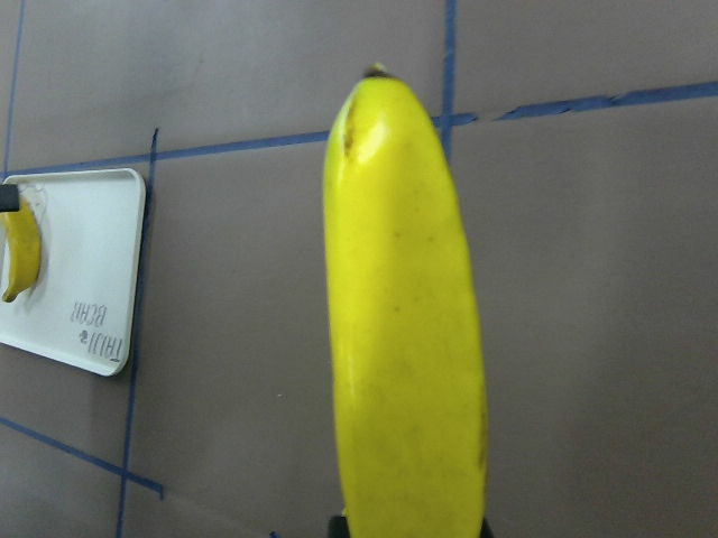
is point (91, 411) nearer to camera compared to point (244, 501)
Write 1 for yes and 0 for no.
=> 0
What's the z-distance of point (516, 192) from the camera? Give it in cm. Just the number.
=> 40.8
Give me the depth of point (327, 460). Give it in cm. Just the number.
=> 48.3
Would you say point (456, 352) sits under 7 cm away from the camera? Write 1 for yes and 0 for no.
=> 0
